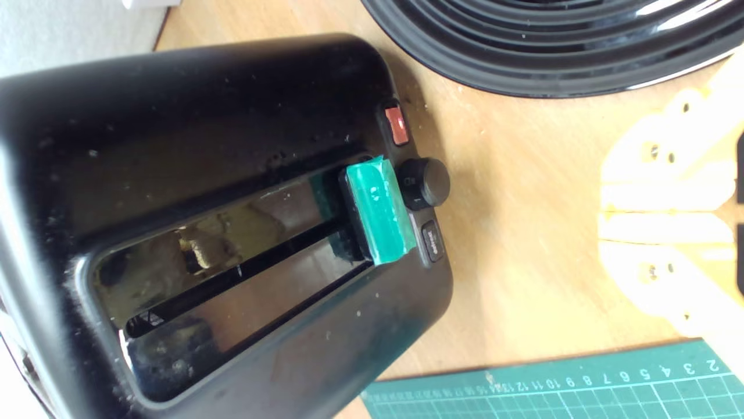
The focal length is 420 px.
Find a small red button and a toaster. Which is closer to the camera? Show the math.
Small red button: at (393, 114), depth: about 32.4 cm
Toaster: at (151, 271), depth: about 20.0 cm
Depths: 20.0 < 32.4
Answer: toaster
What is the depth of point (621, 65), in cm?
24.3
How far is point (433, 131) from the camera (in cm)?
35.9
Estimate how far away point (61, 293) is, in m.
0.18
